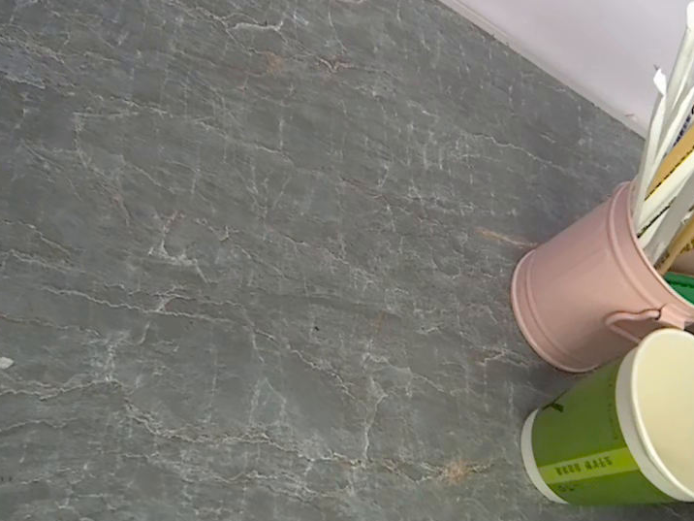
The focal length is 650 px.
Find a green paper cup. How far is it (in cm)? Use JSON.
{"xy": [645, 438], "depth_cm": 33.0}
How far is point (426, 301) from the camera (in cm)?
44.0
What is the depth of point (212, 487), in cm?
33.6
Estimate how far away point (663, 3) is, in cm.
56.0
